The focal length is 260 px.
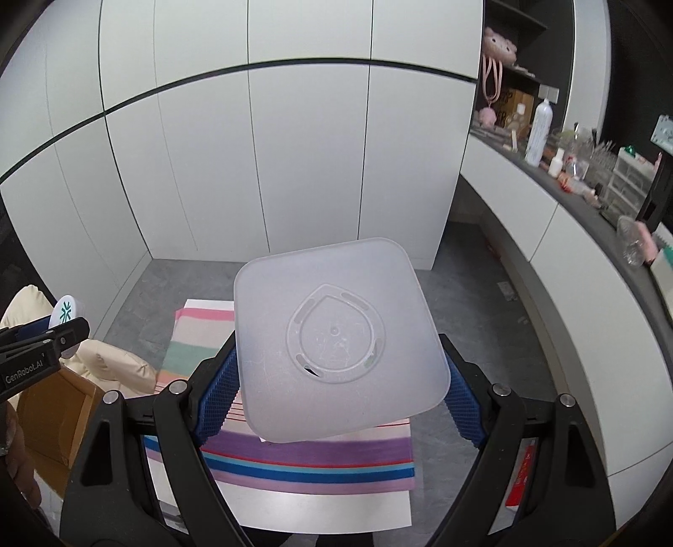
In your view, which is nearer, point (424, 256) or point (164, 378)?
point (164, 378)

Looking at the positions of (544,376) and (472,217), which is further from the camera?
(472,217)

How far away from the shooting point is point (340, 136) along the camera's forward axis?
960 millimetres

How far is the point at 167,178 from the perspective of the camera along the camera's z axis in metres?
1.078

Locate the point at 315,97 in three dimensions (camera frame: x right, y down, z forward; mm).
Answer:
(-84, -651, 849)

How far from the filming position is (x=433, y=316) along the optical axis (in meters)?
1.190

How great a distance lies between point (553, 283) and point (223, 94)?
1.294 metres

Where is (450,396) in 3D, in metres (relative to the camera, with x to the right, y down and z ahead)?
(0.043, 0.050, 0.083)

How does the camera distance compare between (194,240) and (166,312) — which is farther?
(194,240)

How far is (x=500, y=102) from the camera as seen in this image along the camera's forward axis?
97.8cm

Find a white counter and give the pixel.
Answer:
[294, 505]

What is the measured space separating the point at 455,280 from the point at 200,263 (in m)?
1.515

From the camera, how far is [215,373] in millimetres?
77

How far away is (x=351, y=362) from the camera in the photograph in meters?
0.091

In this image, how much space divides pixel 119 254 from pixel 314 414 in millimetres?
1650

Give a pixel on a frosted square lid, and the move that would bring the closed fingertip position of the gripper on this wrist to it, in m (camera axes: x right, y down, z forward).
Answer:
(336, 336), offset (-0.001, -0.010, -0.033)

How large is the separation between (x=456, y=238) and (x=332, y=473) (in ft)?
5.472

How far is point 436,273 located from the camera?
141.7 cm

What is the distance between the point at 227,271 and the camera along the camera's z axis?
4.575 ft
